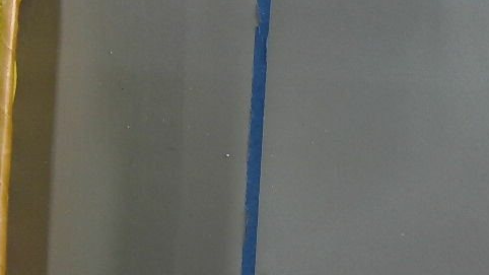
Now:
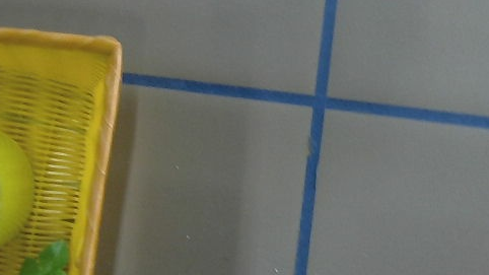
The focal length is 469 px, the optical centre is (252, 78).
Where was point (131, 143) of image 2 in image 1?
[58, 29]
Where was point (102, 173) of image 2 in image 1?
[10, 47]
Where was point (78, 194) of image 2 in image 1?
[4, 89]
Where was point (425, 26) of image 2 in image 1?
out of view
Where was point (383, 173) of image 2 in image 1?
[342, 39]
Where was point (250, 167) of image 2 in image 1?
[191, 46]
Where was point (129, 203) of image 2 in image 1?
[61, 95]
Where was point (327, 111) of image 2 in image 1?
out of view
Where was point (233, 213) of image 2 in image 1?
[177, 98]
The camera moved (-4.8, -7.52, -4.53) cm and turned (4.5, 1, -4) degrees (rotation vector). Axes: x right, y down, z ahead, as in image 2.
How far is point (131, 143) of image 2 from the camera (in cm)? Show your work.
In image 1: (58, 29)
Lens distortion: small
Corrected for the turn = (58, 29) rotated by (-4.5, -1, 4) degrees = (52, 52)
Shift in y = 52 − 143 = -91 px
Pixels from centre = 52 − 78 = -26 px
Depth = (focal length × move down − pixels from centre × move ahead) ÷ shift = (469 × (-7.52) − (-26) × (-4.53)) ÷ (-91) = (-3526.88 − 117.78) ÷ (-91) = -3644.66 ÷ (-91) = 40.1 cm
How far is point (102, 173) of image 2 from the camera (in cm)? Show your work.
In image 1: (10, 47)
Lens distortion: small
Corrected for the turn = (10, 47) rotated by (-4.5, -1, 4) degrees = (2, 67)
Shift in y = 67 − 173 = -106 px
Pixels from centre = 67 − 78 = -11 px
Depth = (focal length × move down − pixels from centre × move ahead) ÷ shift = (469 × (-7.52) − (-11) × (-4.53)) ÷ (-106) = (-3526.88 − 49.83) ÷ (-106) = -3576.71 ÷ (-106) = 33.7 cm
